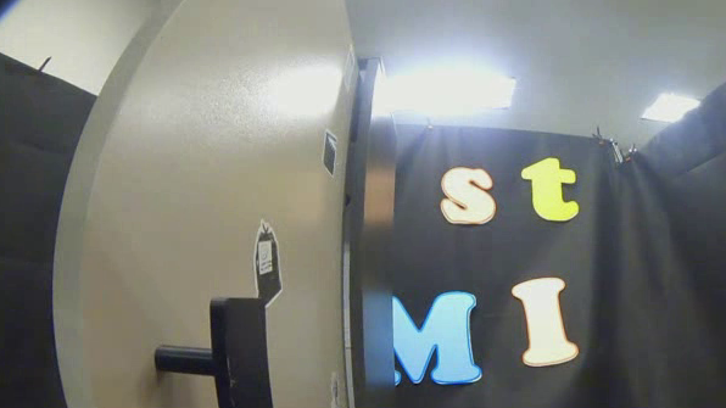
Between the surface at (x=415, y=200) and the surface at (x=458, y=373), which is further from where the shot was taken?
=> The surface at (x=415, y=200).
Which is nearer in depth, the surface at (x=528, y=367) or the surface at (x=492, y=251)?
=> The surface at (x=528, y=367).
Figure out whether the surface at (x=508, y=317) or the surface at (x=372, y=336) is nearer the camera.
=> The surface at (x=372, y=336).
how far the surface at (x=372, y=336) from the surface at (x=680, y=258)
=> 932 millimeters.
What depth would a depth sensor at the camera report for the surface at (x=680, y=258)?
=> 811 millimeters.
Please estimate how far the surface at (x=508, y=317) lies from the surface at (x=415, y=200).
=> 553 millimeters.
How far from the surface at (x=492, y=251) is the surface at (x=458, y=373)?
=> 452 millimeters.
